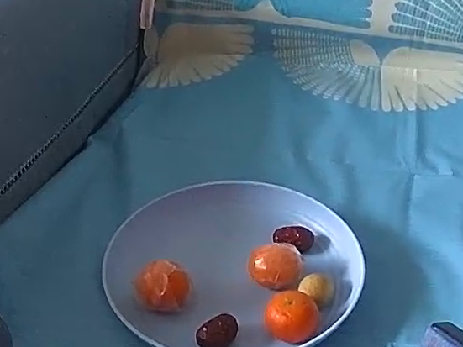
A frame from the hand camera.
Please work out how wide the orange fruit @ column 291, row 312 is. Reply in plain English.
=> roughly 40 millimeters
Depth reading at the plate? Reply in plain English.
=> Maybe 540 millimeters.
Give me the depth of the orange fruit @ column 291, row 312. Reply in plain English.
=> Its depth is about 429 millimeters.
